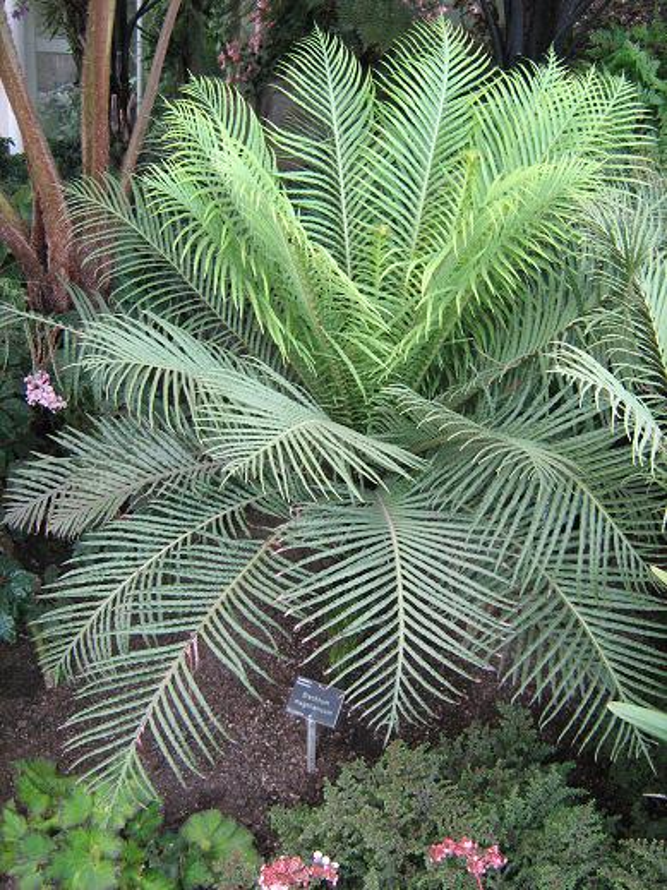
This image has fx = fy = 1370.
### Tell me if the pale green new frond located at (266, 230) is nearer to the camera than 20 feet.
yes

### Let me know the depth of the plant label located at (314, 712). Use feet. Round it.
8 feet

### Is the point at (16, 441) in front of the pink blossom cluster located at (297, 871), as seen from the camera?
no

